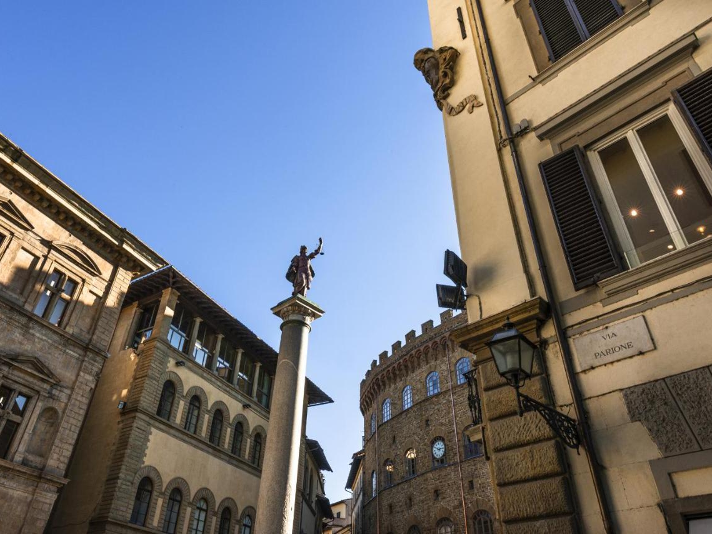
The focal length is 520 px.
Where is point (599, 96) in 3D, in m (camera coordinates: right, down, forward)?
(3.18, -2.22, 6.82)

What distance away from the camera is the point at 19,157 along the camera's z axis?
1567cm

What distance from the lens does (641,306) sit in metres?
5.30

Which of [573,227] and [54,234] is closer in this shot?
[573,227]

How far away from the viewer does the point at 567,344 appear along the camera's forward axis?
5.73 meters

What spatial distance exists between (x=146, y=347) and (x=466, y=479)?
20.3 meters

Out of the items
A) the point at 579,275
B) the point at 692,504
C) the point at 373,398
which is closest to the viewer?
the point at 692,504

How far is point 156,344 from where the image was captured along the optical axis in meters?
19.3

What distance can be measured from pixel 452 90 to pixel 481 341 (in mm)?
4845

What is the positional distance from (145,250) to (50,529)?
32.7ft

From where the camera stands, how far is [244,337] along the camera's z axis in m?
24.2

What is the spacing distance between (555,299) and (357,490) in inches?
1940

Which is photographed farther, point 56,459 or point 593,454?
point 56,459

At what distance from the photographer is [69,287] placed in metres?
16.5

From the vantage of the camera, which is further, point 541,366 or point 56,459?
point 56,459

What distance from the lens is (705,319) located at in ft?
15.8

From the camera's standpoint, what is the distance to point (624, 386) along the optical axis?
506cm

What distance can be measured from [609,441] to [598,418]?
0.25m

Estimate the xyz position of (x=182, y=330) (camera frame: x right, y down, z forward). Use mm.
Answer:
(-7178, 2631, 21361)

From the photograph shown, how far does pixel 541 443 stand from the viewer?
17.4ft

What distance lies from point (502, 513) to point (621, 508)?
1.13 m

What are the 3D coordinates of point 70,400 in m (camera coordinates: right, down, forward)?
(-8.43, 3.95, 15.17)

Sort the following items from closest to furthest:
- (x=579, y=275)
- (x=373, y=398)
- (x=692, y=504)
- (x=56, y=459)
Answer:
(x=692, y=504) → (x=579, y=275) → (x=56, y=459) → (x=373, y=398)
